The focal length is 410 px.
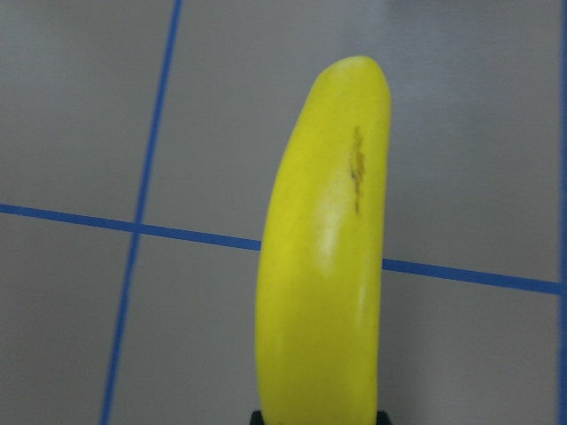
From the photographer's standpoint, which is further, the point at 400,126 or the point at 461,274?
the point at 400,126

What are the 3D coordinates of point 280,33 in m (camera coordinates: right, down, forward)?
(-0.004, -0.190, 0.437)

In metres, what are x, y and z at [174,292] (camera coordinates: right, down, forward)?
(-0.112, 0.084, 0.418)

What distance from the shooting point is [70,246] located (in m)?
0.454

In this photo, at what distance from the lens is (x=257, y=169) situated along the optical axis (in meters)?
0.418

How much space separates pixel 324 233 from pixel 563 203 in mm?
316

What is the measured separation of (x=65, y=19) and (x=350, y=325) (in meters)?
0.552

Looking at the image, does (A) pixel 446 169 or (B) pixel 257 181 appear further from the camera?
(B) pixel 257 181

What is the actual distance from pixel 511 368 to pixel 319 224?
0.301 meters

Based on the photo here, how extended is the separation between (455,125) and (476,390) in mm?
235

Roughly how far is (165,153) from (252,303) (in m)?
0.188

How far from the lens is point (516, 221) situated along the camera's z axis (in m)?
0.356

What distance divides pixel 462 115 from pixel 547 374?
0.234 m

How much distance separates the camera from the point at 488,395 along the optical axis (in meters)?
0.340

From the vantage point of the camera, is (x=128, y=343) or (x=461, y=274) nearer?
(x=461, y=274)

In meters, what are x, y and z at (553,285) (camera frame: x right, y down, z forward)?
(0.226, 0.063, 0.342)

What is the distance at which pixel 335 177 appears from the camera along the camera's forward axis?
13.9 cm

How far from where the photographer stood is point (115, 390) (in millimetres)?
415

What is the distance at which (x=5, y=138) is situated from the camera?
498 mm

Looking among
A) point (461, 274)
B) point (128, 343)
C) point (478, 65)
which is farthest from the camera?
point (128, 343)

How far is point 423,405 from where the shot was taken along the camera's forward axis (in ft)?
1.149

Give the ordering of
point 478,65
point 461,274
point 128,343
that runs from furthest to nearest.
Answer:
1. point 128,343
2. point 478,65
3. point 461,274

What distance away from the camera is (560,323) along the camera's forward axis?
1.104 ft
